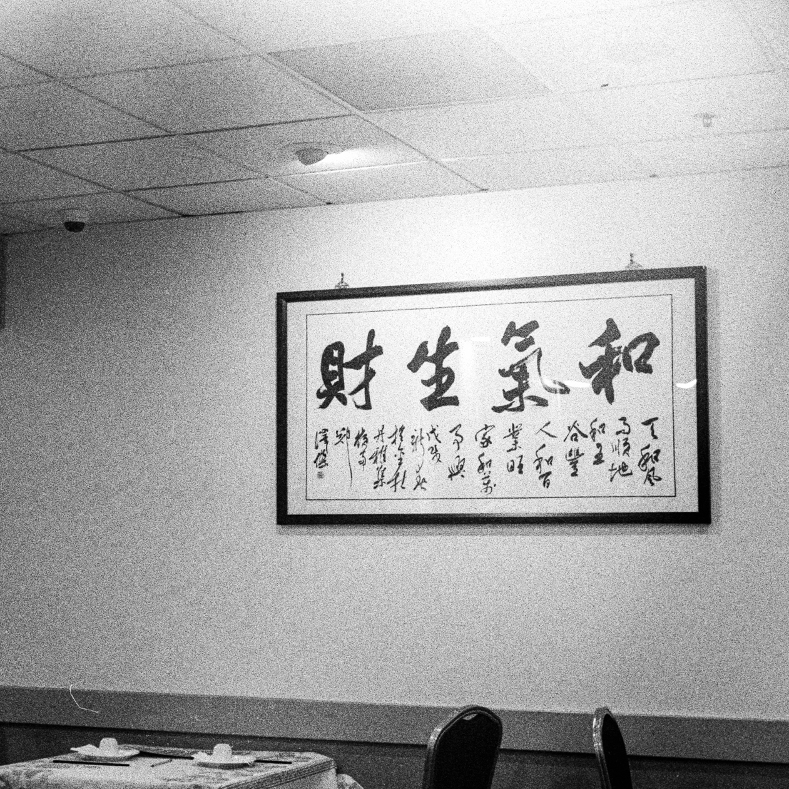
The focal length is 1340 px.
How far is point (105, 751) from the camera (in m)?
4.754
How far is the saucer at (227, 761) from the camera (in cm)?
462.1
